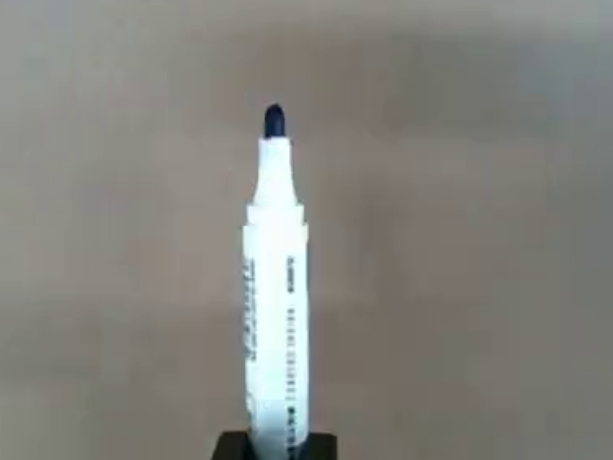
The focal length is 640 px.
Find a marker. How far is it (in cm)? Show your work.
Location: (275, 228)
Endpoints: (246, 375), (308, 374)
Apparent size = √((308 - 246)² + (375 - 374)²) = 62 px
True size ≈ 1.4 cm
Depth = focal length · true size / apparent size = 640 · 1.4 / 62 = 14.5 cm
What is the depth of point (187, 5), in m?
0.196
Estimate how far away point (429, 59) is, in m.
0.210
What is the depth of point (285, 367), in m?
0.141
